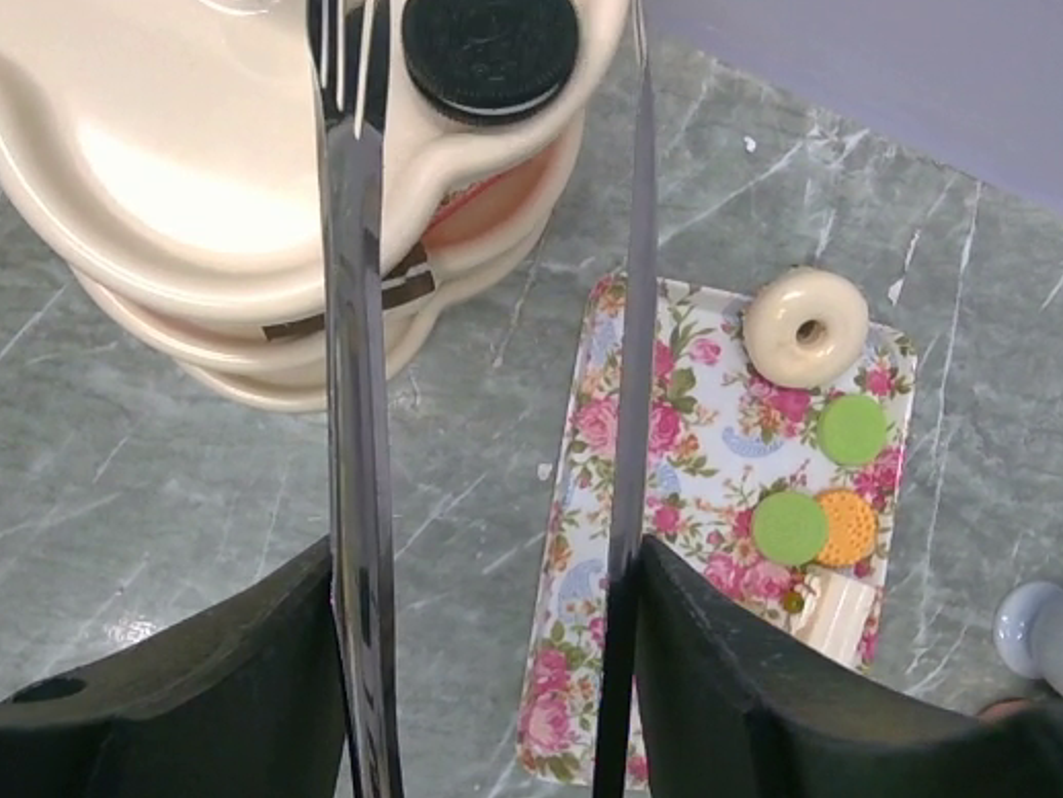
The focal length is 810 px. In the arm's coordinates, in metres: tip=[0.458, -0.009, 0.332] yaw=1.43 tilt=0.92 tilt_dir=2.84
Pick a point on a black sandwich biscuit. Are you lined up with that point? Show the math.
Black sandwich biscuit: pixel (489, 35)
Where the gripper would land if it went straight down: (411, 494)
Offset right in the image ~ 0.005 m
Offset up in the image ~ 0.130 m
Image right, in the arm's axes = (cos(yaw), sin(yaw)) = (cos(1.43), sin(1.43)) = (0.140, 0.990)
Image up, in the arm's axes = (-sin(yaw), cos(yaw)) = (-0.990, 0.140)
Move = offset right * image right + offset up * image up = 0.005 * (0.140, 0.990) + 0.130 * (-0.990, 0.140) = (-0.128, 0.023) m
Goal = tip + move = (0.458, -0.009) + (-0.128, 0.023) = (0.330, 0.014) m
Length of the move = sqrt((-0.128)**2 + 0.023**2) = 0.130 m
Lined up (within 0.02 m)? 0.130 >= 0.02, so no
